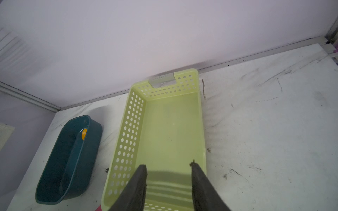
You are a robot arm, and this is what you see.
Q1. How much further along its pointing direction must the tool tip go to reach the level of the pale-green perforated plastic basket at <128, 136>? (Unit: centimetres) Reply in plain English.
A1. The gripper's remaining advance to be level with the pale-green perforated plastic basket at <128, 136> is 19.1 centimetres.

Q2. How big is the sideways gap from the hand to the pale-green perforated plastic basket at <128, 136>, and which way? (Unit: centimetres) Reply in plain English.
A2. Compared with the fingertips, the pale-green perforated plastic basket at <128, 136> sits off to the side by 10.3 centimetres to the left.

